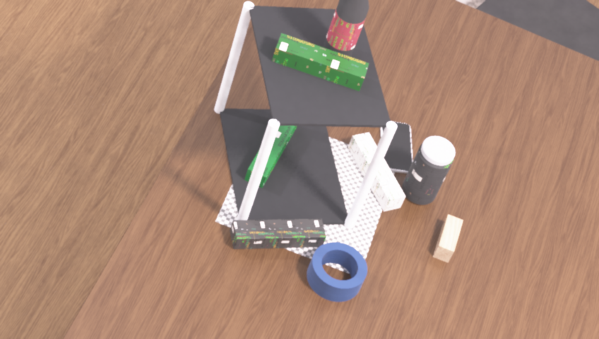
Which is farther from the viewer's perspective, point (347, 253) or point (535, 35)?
point (535, 35)

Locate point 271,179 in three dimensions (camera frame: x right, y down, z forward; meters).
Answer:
(-0.060, 0.020, 3.010)

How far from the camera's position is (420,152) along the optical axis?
2.983 m

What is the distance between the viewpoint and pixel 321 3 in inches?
134.04

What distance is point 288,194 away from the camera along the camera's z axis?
2.994 metres

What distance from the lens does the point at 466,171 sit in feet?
10.386

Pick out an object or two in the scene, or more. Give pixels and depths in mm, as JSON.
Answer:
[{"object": "phone", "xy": [400, 149], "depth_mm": 3150}]

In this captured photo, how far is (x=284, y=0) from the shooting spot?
3382mm

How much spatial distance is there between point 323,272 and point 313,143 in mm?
377

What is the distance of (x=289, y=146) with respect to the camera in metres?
3.080

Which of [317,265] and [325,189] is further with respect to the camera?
[325,189]

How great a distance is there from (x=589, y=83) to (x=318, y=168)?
0.799 metres

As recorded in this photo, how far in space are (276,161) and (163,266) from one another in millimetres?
375

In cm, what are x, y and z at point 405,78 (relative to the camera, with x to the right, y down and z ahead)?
(24.8, -21.5, 331.0)

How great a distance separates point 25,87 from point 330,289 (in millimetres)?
1535

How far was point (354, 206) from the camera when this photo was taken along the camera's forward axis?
293.0 centimetres

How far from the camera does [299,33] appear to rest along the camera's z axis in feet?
9.344

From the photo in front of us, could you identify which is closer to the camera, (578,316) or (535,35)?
(578,316)
